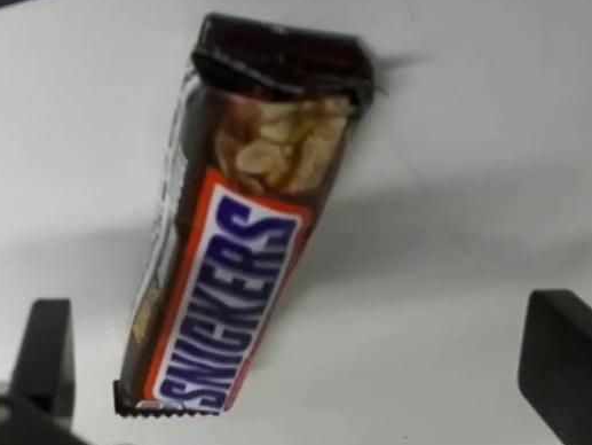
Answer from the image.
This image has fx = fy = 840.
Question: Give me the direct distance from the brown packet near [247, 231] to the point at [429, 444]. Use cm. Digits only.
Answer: 13.6

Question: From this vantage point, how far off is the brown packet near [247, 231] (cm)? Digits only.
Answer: 15.9

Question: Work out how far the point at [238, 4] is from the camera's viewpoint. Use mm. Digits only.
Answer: 151

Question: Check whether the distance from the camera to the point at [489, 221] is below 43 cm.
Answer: yes

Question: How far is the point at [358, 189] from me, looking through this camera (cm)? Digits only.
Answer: 18.8

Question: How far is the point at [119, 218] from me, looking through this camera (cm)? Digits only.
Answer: 17.7

